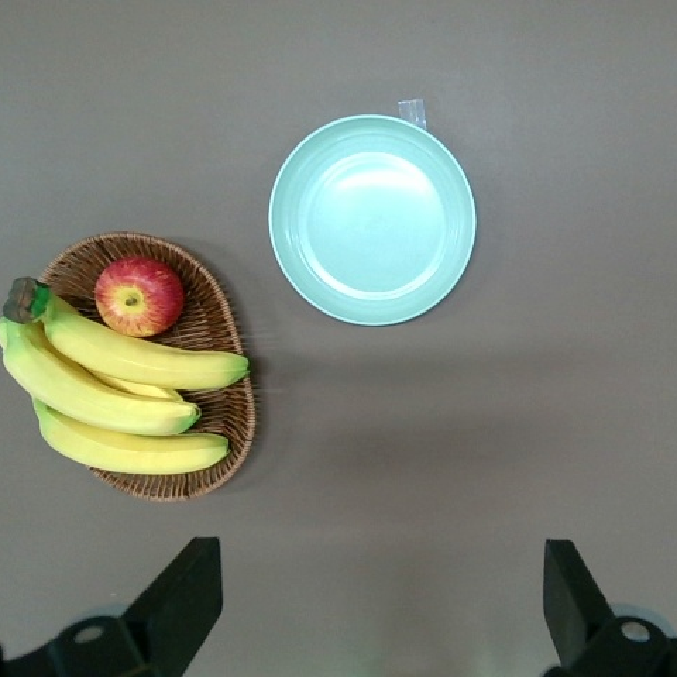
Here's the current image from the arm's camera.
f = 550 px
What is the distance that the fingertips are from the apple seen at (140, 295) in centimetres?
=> 42.4 centimetres
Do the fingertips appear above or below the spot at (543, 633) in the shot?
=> above
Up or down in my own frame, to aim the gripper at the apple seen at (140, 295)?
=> up
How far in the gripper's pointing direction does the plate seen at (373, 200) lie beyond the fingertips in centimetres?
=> 38.5 centimetres
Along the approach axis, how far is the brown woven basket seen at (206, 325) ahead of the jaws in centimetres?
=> 39.4 centimetres
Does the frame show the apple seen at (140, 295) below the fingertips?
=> no
